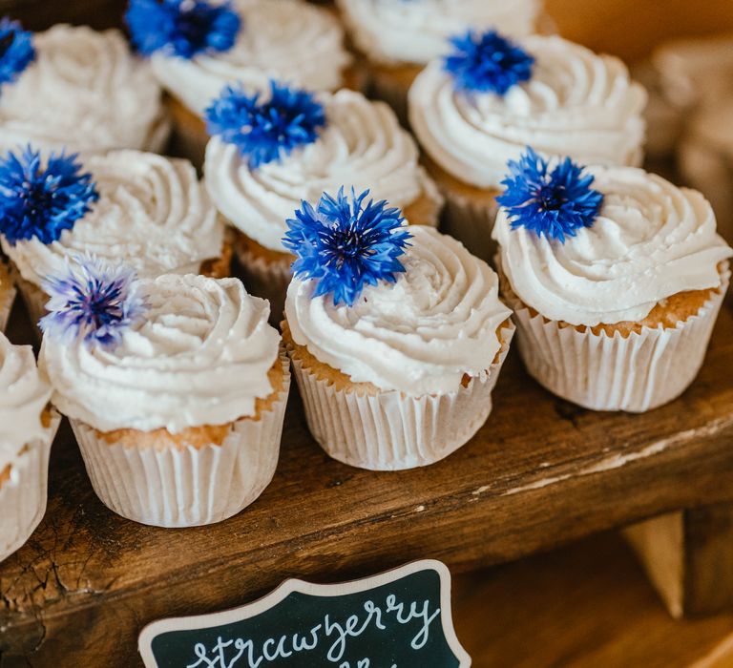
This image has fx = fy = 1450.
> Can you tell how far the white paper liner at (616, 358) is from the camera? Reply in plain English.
44.7 centimeters or so.
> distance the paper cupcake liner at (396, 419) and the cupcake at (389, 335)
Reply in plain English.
Looks like 2.9 centimeters.
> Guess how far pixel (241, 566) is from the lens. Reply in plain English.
It's roughly 41.9 centimeters from the lens.
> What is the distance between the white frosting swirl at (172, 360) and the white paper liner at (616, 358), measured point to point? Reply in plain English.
Roughly 14.0 centimeters.
